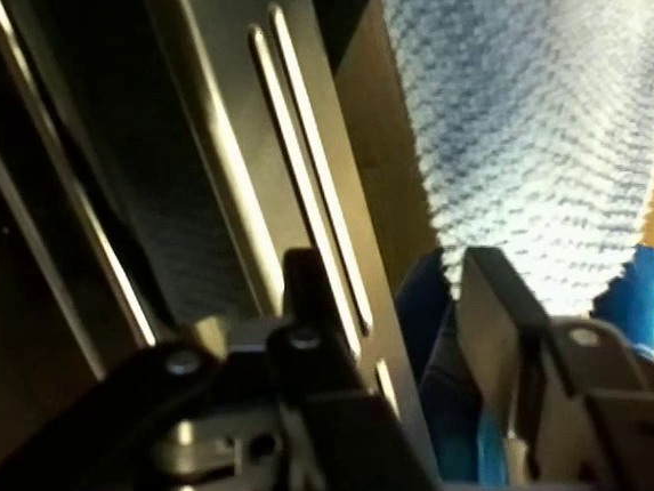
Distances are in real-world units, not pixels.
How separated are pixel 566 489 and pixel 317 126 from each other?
15.4 centimetres

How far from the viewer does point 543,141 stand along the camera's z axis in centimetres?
18.7

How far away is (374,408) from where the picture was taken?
0.10 m

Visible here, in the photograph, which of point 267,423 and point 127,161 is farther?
point 127,161

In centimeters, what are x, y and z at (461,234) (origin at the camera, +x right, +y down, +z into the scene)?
(3.0, -0.3, 19.5)

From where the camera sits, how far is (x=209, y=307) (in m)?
0.19

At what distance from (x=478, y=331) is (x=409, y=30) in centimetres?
6.4

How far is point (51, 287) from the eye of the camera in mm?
161

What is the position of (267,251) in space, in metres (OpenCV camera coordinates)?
(-0.015, 0.002, 0.206)

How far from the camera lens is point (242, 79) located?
197mm

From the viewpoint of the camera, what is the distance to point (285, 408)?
111 millimetres

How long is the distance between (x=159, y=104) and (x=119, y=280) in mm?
38

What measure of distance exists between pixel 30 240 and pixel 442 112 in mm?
90

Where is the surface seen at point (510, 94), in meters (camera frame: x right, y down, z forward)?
(0.038, -0.032, 0.180)

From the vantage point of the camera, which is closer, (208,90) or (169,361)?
(169,361)

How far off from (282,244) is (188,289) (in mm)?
41

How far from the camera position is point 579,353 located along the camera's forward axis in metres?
0.13

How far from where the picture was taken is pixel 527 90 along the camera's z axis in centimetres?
18.1

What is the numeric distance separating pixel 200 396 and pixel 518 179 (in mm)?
101

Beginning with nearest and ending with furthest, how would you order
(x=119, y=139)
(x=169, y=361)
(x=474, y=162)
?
(x=169, y=361), (x=119, y=139), (x=474, y=162)

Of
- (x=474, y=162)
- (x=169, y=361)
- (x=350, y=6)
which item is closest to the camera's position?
(x=169, y=361)

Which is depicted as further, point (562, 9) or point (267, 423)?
point (562, 9)

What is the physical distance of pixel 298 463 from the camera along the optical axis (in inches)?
4.01
